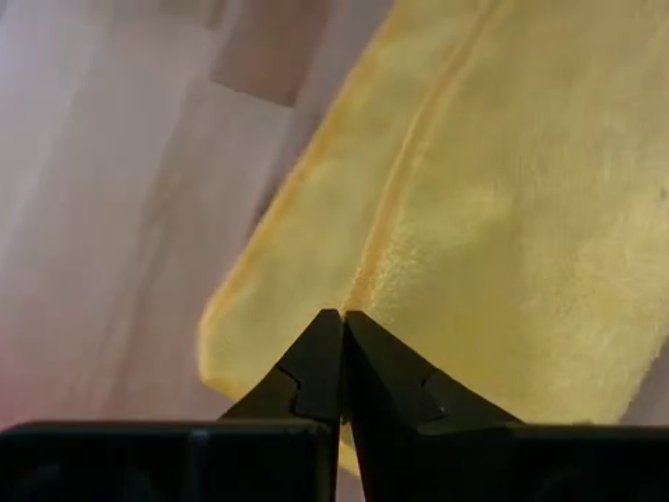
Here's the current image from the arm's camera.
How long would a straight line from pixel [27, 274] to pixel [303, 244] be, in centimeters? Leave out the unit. 11.5
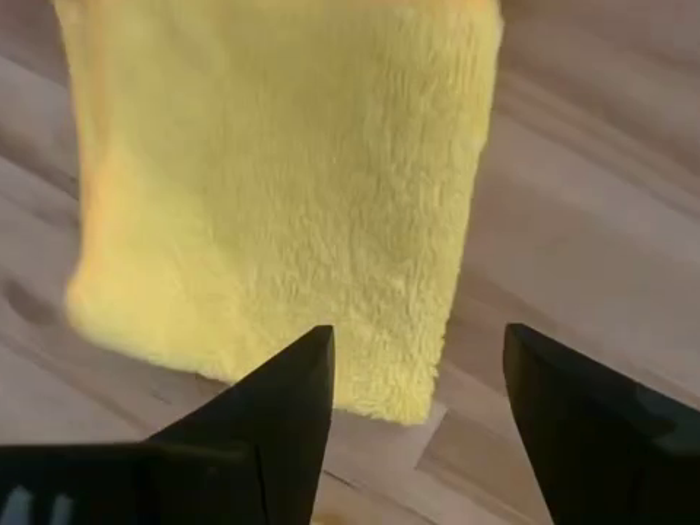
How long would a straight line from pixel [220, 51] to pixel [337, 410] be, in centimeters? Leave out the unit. 14.4
